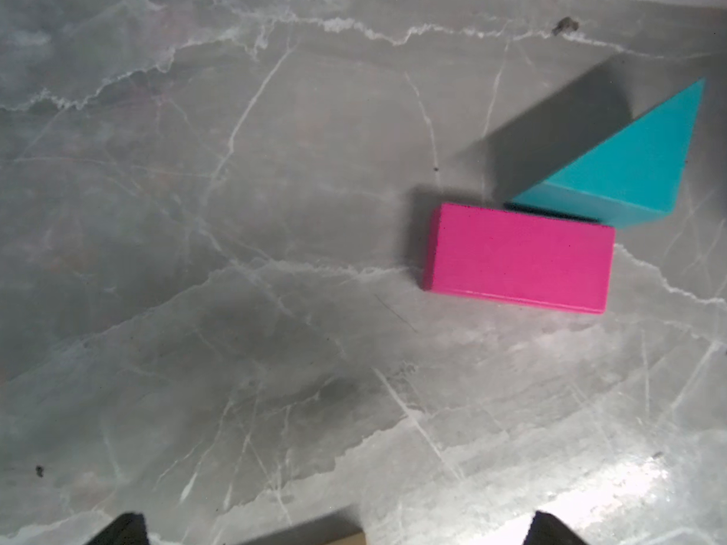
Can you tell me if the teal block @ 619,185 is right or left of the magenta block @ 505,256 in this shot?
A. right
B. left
A

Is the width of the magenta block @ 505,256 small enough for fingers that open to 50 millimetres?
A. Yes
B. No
A

